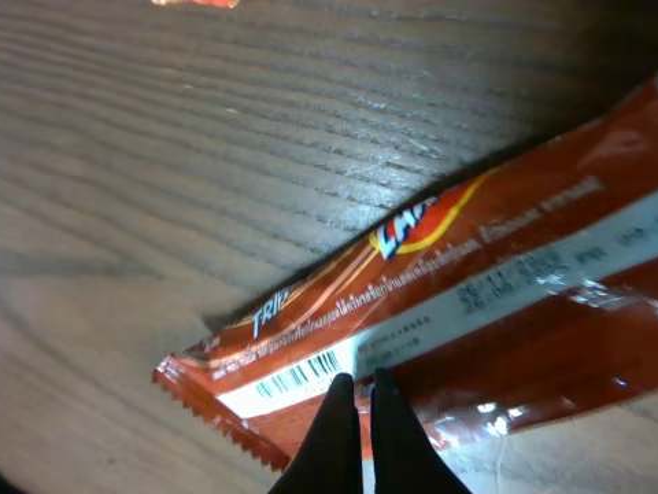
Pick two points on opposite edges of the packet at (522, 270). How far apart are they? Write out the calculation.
Physical size ≈ 5.7 cm
Edges: (469, 179), (601, 405)
Apparent size = √((601 − 469)² + (405 − 179)²) = 262 px
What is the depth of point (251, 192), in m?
0.118
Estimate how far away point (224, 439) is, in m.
0.167
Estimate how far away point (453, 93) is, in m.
0.089
